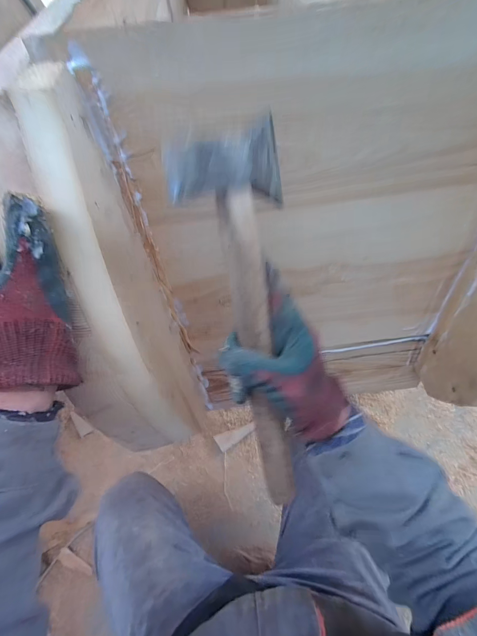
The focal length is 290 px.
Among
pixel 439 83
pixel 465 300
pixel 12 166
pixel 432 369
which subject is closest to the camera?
pixel 12 166

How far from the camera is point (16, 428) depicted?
20.9 cm

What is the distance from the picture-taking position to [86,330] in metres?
0.26

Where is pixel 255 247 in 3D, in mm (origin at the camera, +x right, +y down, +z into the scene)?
(14, -58, 237)

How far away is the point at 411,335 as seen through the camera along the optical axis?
446mm

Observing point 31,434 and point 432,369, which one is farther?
point 432,369

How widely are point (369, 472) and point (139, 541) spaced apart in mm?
467

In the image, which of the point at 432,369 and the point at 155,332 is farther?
the point at 432,369

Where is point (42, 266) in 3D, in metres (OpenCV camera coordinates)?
(-0.146, -0.038, 0.213)

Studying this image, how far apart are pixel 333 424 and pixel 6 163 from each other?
34.9 cm

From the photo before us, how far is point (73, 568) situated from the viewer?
77.3 centimetres

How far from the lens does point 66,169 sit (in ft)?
0.71

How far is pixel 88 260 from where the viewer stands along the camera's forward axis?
0.766 feet

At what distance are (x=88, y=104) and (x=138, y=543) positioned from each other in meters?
0.66

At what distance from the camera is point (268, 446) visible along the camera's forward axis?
1.041 ft

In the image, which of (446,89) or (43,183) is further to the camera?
(446,89)

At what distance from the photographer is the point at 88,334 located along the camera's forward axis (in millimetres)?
258

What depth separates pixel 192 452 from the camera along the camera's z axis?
88.3 cm

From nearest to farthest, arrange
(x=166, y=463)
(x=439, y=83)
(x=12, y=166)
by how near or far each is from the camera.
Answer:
(x=12, y=166) < (x=439, y=83) < (x=166, y=463)

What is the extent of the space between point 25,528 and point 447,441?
106.6 cm

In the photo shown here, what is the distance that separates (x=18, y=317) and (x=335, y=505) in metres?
0.35

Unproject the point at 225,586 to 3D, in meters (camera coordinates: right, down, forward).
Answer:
(-0.022, 0.452, 0.481)

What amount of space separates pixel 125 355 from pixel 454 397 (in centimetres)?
44.6
